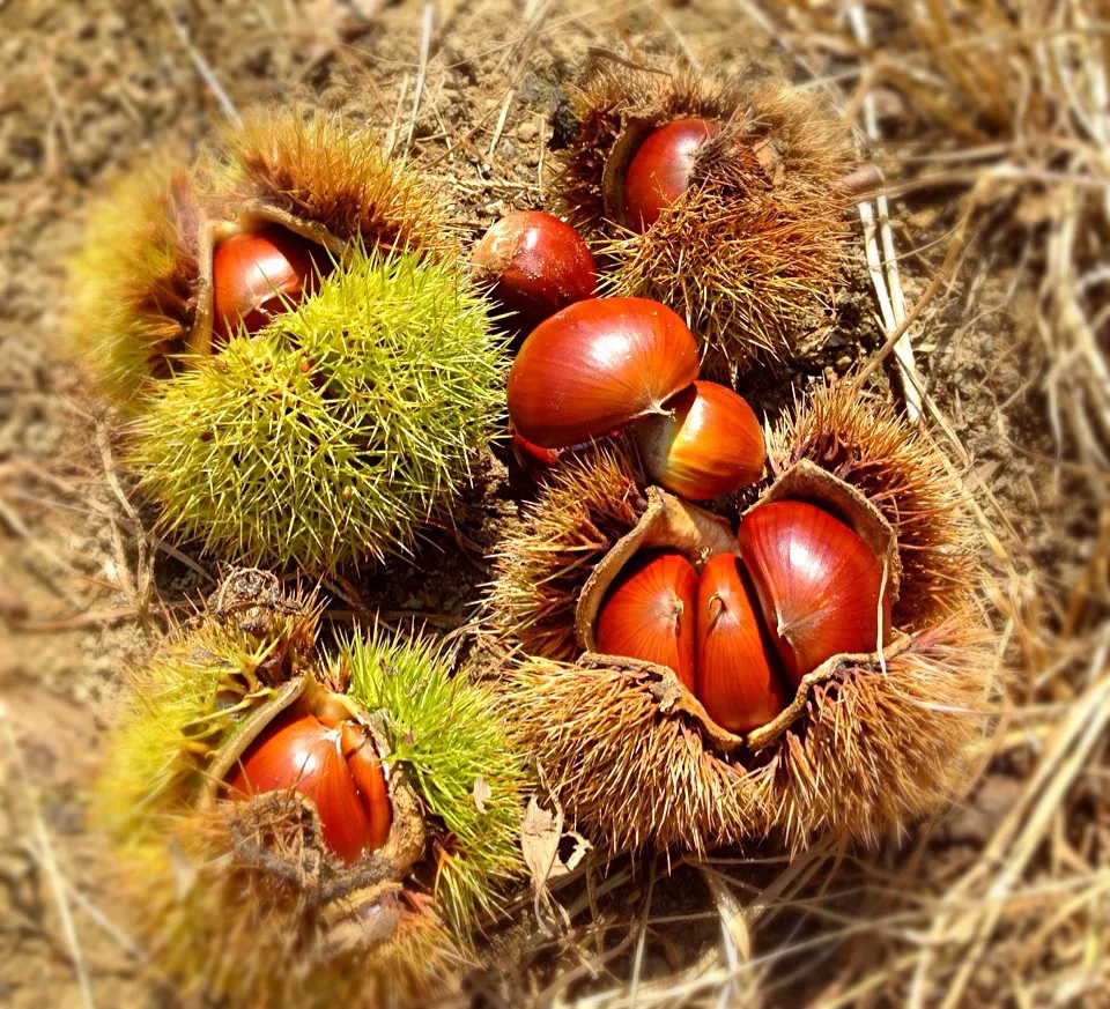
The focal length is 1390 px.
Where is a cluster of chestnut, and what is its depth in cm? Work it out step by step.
Location: (750, 610)
Edge pixels: (600, 650), (885, 576)
Span in pixels = √((885 − 600)² + (650 − 576)²) = 294 px
Physical span ≈ 4.7 cm
Depth = focal length × physical span ÷ span in pixels = 1390 × 4.7 ÷ 294 = 22.2 cm
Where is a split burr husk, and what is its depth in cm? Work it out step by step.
Location: (836, 710)
Edge pixels: (531, 751), (971, 585)
Span in pixels = √((971 − 531)² + (751 − 585)²) = 470 px
Physical span ≈ 7.6 cm
Depth = focal length × physical span ÷ span in pixels = 1390 × 7.6 ÷ 470 = 22.5 cm
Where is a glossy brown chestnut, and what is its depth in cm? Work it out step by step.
Location: (598, 370)
Edge pixels: (510, 412), (688, 328)
Span in pixels = √((688 − 510)² + (412 − 328)²) = 197 px
Physical span ≈ 3.2 cm
Depth = focal length × physical span ÷ span in pixels = 1390 × 3.2 ÷ 197 = 22.6 cm
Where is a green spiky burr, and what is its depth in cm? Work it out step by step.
Location: (332, 418)
Edge pixels: (165, 519), (488, 325)
Span in pixels = √((488 − 165)² + (519 − 325)²) = 377 px
Physical span ≈ 6.2 cm
Depth = focal length × physical span ÷ span in pixels = 1390 × 6.2 ÷ 377 = 22.9 cm
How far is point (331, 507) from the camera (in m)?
0.230
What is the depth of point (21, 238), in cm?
30.2
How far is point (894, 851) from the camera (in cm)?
25.0
